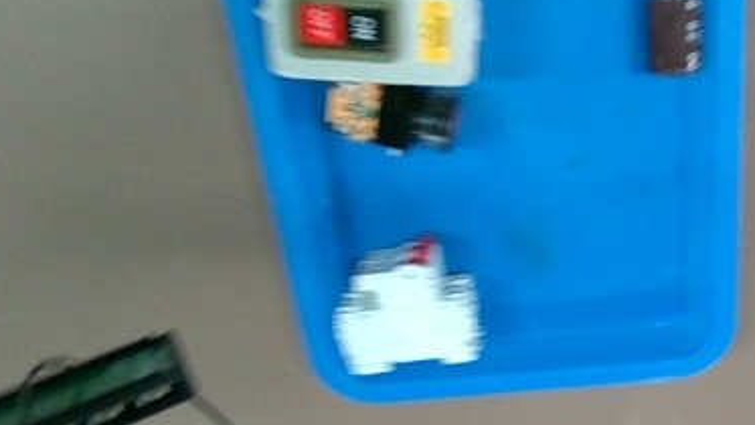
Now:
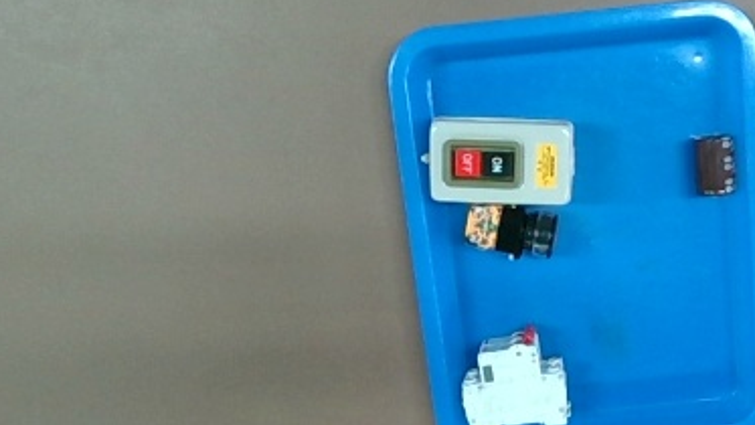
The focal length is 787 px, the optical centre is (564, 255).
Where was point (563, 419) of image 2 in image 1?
[470, 354]
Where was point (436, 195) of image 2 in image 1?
[279, 68]
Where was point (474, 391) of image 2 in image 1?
[352, 321]
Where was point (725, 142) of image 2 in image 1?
[691, 1]
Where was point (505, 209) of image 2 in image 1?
[380, 87]
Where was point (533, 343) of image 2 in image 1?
[429, 261]
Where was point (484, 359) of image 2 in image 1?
[363, 282]
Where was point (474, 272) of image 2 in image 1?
[344, 164]
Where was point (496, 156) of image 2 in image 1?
[364, 15]
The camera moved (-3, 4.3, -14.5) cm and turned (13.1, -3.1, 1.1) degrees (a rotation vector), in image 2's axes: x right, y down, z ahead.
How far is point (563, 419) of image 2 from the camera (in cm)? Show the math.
In image 1: (470, 354)
Lens distortion: small
Corrected for the turn = (470, 354) rotated by (-13.1, 3.1, -1.1) degrees = (513, 546)
Parallax in y = 546 - 419 = 127 px
Pixels from centre = 546 - 255 = 291 px
Depth = (focal length · move down - pixels from centre · move ahead) / parallax = (787 · 4.3 - 291 · (-14.5)) / 127 = (3384.1 - (-4219.5)) / 127 = 7603.6 / 127 = 59.9 cm
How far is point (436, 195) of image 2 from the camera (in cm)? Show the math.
In image 1: (279, 68)
Lens distortion: small
Corrected for the turn = (279, 68) rotated by (-13.1, 3.1, -1.1) degrees = (331, 258)
Parallax in x = 331 - 436 = -105 px
Pixels from centre = 331 - 564 = -233 px
Depth = (focal length · move right - pixels from centre · move ahead) / parallax = (787 · (-3) - (-233) · (-14.5)) / (-105) = (-2361 - 3378.5) / (-105) = -5739.5 / (-105) = 54.7 cm
